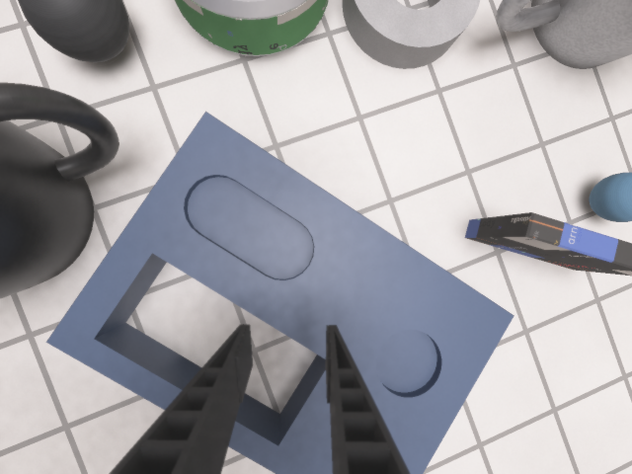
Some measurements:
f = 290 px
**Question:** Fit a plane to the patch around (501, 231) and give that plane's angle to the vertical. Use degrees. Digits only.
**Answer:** 0

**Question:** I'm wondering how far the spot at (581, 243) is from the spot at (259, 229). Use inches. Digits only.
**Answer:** 5.6

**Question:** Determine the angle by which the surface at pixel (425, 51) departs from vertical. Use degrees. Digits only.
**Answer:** 1

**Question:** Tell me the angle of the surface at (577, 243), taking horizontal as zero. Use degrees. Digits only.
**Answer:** 0

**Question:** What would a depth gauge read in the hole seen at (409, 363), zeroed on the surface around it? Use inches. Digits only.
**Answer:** 0.2

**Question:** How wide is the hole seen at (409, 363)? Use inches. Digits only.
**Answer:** 1.3

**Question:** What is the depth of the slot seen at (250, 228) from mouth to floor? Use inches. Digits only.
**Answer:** 0.2

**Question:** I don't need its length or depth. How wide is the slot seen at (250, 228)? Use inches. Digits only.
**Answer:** 1.2

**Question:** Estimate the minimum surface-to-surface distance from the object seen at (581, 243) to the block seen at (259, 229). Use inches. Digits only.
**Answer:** 1.1

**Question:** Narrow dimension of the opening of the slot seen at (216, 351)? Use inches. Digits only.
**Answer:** 1.7

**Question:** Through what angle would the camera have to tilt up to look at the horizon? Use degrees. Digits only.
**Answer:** 85

